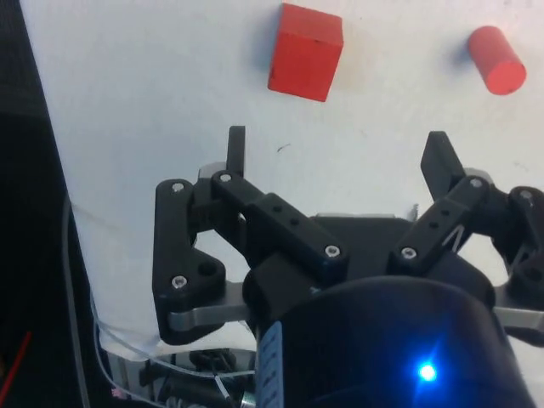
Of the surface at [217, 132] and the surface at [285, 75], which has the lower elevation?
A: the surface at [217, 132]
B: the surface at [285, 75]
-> A
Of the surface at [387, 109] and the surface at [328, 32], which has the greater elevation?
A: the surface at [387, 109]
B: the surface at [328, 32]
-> B
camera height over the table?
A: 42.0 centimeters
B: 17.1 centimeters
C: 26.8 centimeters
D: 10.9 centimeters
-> A
